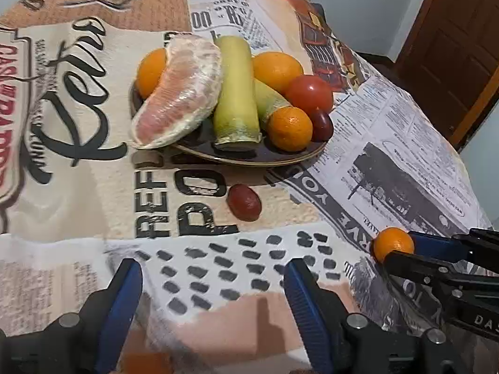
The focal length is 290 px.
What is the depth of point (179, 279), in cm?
16.8
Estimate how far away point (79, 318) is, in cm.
7.3
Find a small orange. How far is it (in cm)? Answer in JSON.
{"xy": [392, 243], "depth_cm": 18.2}
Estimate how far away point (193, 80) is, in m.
0.196
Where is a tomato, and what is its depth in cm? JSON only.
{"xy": [308, 93], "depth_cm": 24.0}
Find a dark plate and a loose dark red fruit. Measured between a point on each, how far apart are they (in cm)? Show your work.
Dark plate: at (279, 158), depth ~ 21.8 cm
Loose dark red fruit: at (243, 201), depth ~ 19.9 cm
Difference across the image ~ 4.4 cm
Depth difference = 21.8 - 19.9 = 1.9 cm
Distance = sqrt(difference across the image**2 + depth difference**2) = sqrt(4.4**2 + 1.9**2) = 4.8 cm
